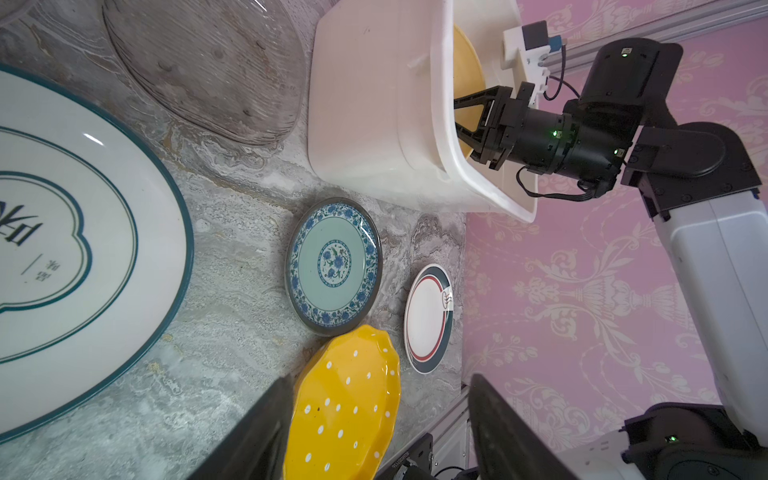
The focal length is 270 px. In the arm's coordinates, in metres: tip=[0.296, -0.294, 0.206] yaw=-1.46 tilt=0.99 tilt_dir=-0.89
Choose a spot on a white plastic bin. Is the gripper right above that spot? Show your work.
White plastic bin: at (385, 149)
Spot straight below the gripper: (182, 305)
Offset right in the image ≈ 0.111 m
Offset up in the image ≈ 0.120 m
Image right, in the arm's axes = (cos(yaw), sin(yaw)) = (cos(-1.46), sin(-1.46)) = (0.111, -0.994)
Image up, in the arm's axes = (-sin(yaw), cos(yaw)) = (0.994, 0.111)
Move = offset right × image right + offset up × image up = 0.111 × (0.111, -0.994) + 0.120 × (0.994, 0.111) = (0.132, -0.097) m
Goal = tip + move = (0.296, -0.294) + (0.132, -0.097) = (0.428, -0.391) m
Length of the move = √(0.132² + (-0.097)²) = 0.164 m
Lined up (within 0.02 m)? 0.164 ≥ 0.02, so no
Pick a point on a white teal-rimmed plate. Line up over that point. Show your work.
White teal-rimmed plate: at (97, 227)
Spot straight below the gripper: (182, 305)
Offset right in the image ≈ -0.047 m
Offset up in the image ≈ 0.057 m
Image right, in the arm's axes = (cos(yaw), sin(yaw)) = (cos(-1.46), sin(-1.46)) = (0.111, -0.994)
Image up, in the arm's axes = (-sin(yaw), cos(yaw)) = (0.994, 0.111)
Move = offset right × image right + offset up × image up = -0.047 × (0.111, -0.994) + 0.057 × (0.994, 0.111) = (0.051, 0.053) m
Goal = tip + move = (0.296, -0.294) + (0.051, 0.053) = (0.347, -0.241) m
Length of the move = √(0.051² + 0.053²) = 0.074 m
Lined up to begin with (within 0.02 m)? 0.074 ≥ 0.02, so no
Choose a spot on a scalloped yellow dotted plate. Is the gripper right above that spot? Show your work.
Scalloped yellow dotted plate: at (348, 385)
Spot straight below the gripper: (182, 305)
Offset right in the image ≈ 0.175 m
Offset up in the image ≈ -0.128 m
Image right, in the arm's axes = (cos(yaw), sin(yaw)) = (cos(-1.46), sin(-1.46)) = (0.111, -0.994)
Image up, in the arm's axes = (-sin(yaw), cos(yaw)) = (0.994, 0.111)
Move = offset right × image right + offset up × image up = 0.175 × (0.111, -0.994) + (-0.128) × (0.994, 0.111) = (-0.108, -0.188) m
Goal = tip + move = (0.296, -0.294) + (-0.108, -0.188) = (0.188, -0.482) m
Length of the move = √((-0.108)² + (-0.188)²) = 0.217 m
Lined up (within 0.02 m)? 0.217 ≥ 0.02, so no
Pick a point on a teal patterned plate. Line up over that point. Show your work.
Teal patterned plate: at (334, 247)
Spot straight below the gripper: (182, 305)
Offset right in the image ≈ 0.156 m
Offset up in the image ≈ 0.038 m
Image right, in the arm's axes = (cos(yaw), sin(yaw)) = (cos(-1.46), sin(-1.46)) = (0.111, -0.994)
Image up, in the arm's axes = (-sin(yaw), cos(yaw)) = (0.994, 0.111)
Move = offset right × image right + offset up × image up = 0.156 × (0.111, -0.994) + 0.038 × (0.994, 0.111) = (0.055, -0.151) m
Goal = tip + move = (0.296, -0.294) + (0.055, -0.151) = (0.351, -0.445) m
Length of the move = √(0.055² + (-0.151)²) = 0.161 m
Lined up to begin with (within 0.02 m)? 0.161 ≥ 0.02, so no
